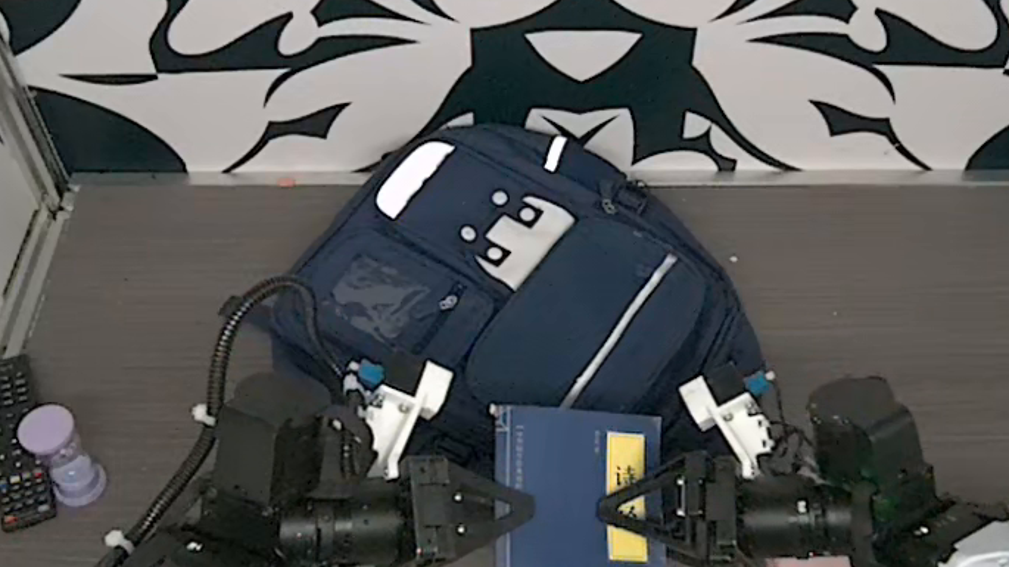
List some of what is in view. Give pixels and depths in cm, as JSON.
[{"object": "black remote control", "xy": [22, 480], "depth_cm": 98.4}, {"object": "small purple bottle", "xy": [47, 430], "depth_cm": 92.3}]
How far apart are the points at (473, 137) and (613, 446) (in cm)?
48.9
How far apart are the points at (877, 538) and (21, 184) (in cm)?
99.6
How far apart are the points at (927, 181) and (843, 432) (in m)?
0.668
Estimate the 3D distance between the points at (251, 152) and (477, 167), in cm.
28.2
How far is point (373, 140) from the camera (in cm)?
124.2
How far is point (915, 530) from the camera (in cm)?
70.2
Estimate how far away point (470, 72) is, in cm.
118.5
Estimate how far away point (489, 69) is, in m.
1.180
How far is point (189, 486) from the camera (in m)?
0.668
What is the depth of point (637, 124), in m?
1.240
